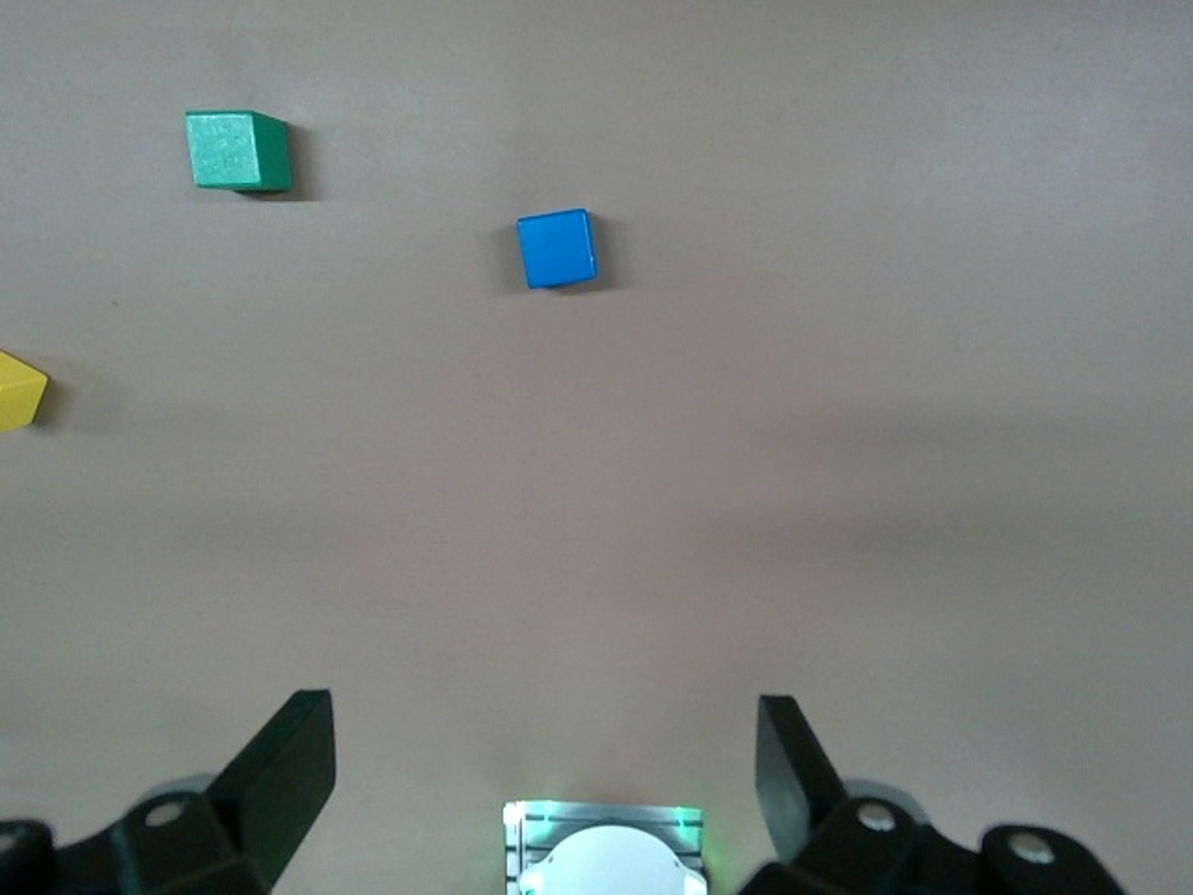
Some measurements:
Prompt: Which side of the green cube at (237, 148), right or left from the camera's view, is farther from the blue block at (556, 241) for a hand to reach in?
Response: left

Prompt: Which way, left or right in the image, would the blue block at (556, 241) be shoved if the green cube at (237, 148) were pushed straight into it?
Response: right

